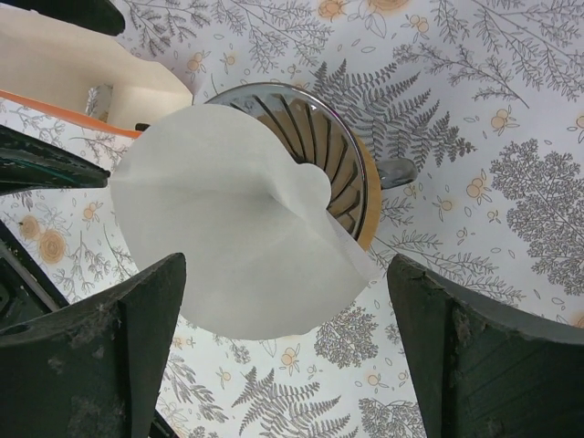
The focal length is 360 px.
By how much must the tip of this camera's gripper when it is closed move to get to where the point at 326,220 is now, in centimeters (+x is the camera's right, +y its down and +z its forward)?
(1.6, -1.8, -1.5)

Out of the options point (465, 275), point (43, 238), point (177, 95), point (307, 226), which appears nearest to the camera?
point (307, 226)

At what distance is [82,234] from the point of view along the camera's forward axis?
40.4cm

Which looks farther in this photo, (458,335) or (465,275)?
(465,275)

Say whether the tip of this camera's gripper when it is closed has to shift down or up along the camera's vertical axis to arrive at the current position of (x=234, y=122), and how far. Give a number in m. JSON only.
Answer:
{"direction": "up", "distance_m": 0.055}

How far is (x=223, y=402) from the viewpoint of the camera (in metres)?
0.358

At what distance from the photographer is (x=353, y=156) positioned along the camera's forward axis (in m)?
0.170

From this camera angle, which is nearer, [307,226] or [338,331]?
[307,226]

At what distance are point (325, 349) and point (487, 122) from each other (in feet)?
0.801

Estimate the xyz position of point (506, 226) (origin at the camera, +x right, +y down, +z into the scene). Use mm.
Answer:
(179, 5, 293)

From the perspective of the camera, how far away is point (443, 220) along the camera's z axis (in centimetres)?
30.6

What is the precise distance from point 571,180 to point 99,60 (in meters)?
0.430

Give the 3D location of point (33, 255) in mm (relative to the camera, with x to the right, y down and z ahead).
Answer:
(-307, 41, 422)

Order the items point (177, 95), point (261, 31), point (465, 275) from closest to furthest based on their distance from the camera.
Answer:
1. point (465, 275)
2. point (261, 31)
3. point (177, 95)

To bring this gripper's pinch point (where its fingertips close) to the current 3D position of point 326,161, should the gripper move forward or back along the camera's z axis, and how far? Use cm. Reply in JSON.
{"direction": "forward", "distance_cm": 3.2}

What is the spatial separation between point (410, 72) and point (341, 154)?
189 mm

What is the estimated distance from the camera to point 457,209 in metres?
0.303

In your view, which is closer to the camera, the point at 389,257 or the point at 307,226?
the point at 307,226

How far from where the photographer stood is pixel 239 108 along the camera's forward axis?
18.7cm

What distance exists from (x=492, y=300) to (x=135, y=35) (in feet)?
1.416

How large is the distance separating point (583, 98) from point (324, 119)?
24.5 centimetres

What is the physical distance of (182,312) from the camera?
0.163m

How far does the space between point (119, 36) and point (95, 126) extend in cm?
13.4

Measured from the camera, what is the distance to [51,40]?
30.5 cm

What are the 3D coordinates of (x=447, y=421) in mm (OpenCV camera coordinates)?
(43, 54, 96)

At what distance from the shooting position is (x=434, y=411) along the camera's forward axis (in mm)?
104

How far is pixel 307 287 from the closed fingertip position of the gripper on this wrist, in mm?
15
